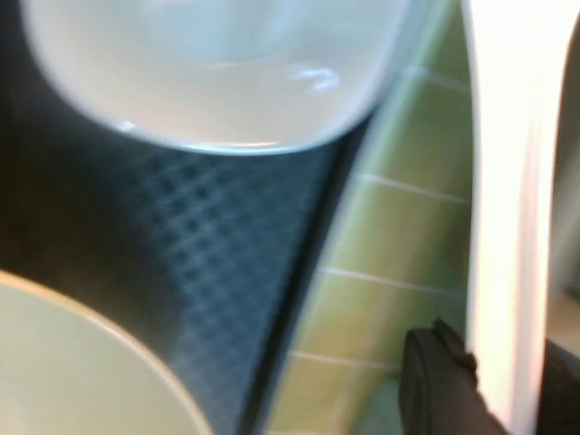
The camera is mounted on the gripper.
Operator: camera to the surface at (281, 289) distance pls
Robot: approximately 25.3 cm
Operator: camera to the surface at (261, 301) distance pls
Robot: approximately 25.3 cm
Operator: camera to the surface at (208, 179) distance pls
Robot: approximately 22.5 cm
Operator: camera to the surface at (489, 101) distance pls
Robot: approximately 11.3 cm
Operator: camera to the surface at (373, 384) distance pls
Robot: approximately 29.4 cm
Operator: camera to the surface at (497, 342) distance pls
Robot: approximately 10.8 cm
